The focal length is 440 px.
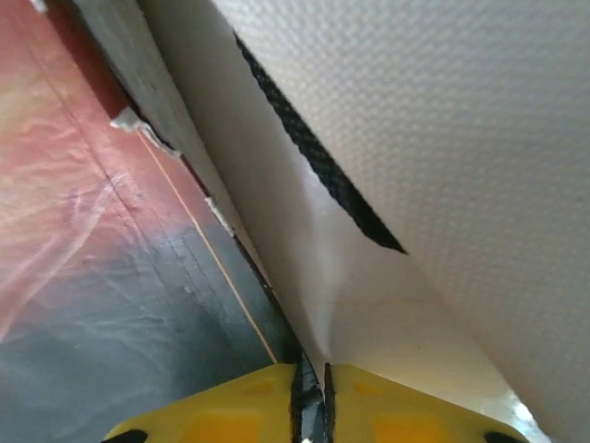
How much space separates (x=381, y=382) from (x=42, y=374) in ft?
0.237

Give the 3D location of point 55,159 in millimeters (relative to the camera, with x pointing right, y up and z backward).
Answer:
(-36, 9, -67)

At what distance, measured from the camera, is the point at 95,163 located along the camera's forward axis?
0.067 meters

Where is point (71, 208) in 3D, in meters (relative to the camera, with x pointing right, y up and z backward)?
(-0.036, 0.002, -0.071)

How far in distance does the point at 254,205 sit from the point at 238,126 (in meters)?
0.014

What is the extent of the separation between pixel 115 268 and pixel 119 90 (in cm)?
3.4

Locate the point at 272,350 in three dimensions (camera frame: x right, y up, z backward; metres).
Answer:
(-0.004, -0.025, -0.086)

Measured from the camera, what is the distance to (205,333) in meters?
0.085

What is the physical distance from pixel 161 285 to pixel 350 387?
0.125 feet

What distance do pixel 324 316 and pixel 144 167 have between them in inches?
1.65

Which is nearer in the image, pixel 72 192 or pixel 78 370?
pixel 72 192

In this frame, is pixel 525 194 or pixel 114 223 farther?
pixel 114 223

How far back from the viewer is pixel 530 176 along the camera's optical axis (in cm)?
4.2

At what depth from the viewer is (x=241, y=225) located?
0.074 metres

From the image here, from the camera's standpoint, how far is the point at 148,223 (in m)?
0.072

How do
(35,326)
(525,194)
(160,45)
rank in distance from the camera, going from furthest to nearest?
(35,326) → (160,45) → (525,194)

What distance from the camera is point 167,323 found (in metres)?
0.084

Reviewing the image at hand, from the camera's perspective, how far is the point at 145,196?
7.0 cm

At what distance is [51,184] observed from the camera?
0.069 meters

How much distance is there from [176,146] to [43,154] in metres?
0.021

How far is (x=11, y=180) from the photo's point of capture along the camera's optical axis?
0.224 feet

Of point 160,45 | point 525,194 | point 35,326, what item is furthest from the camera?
point 35,326
